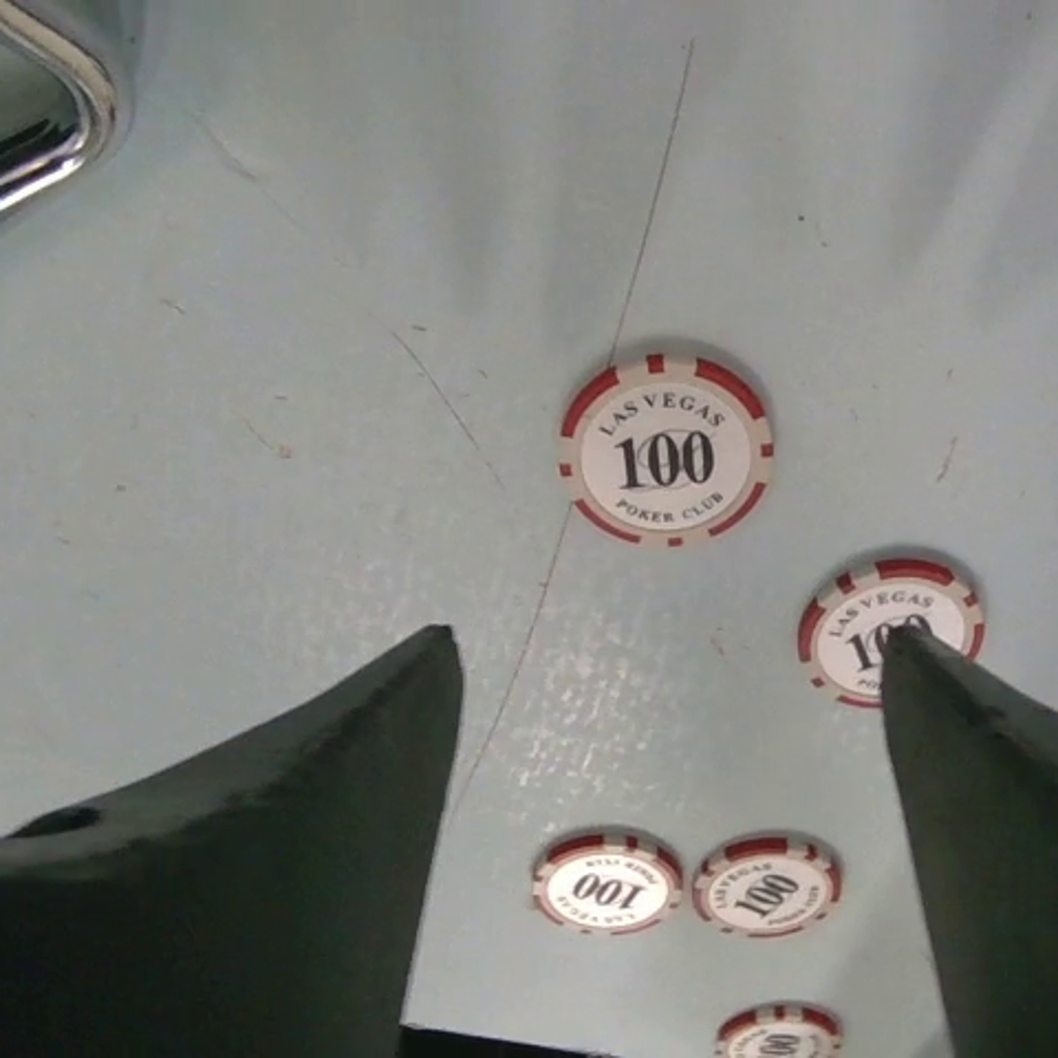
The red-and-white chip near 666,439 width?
Approx. 40 mm
